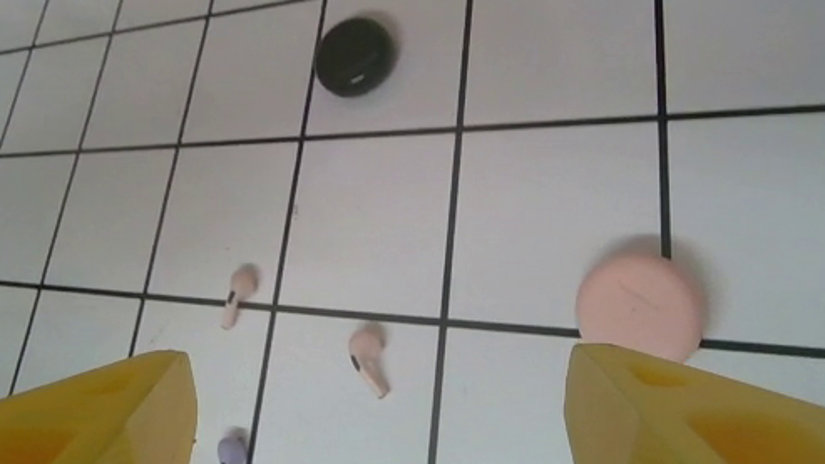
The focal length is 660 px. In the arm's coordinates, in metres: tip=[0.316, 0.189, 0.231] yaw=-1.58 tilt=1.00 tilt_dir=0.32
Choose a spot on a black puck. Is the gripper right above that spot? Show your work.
Black puck: pixel (355, 56)
Going straight down, the gripper lands at: (621, 432)
Gap right in the picture ≈ -0.108 m
Gap up in the picture ≈ 0.200 m
Picture right, in the arm's axes = (cos(yaw), sin(yaw)) = (cos(-1.58), sin(-1.58)) = (-0.009, -1.000)
Picture up, in the arm's axes = (-sin(yaw), cos(yaw)) = (1.000, -0.009)
Move = gap right × picture right + gap up × picture up = -0.108 × (-0.009, -1.000) + 0.200 × (1.000, -0.009) = (0.201, 0.106) m
Target = tip + move = (0.316, 0.189) + (0.201, 0.106) = (0.517, 0.295) m
Length of the move = √(0.201² + 0.106²) = 0.227 m
Lined up (within 0.02 m)? 0.227 ≥ 0.02, so no
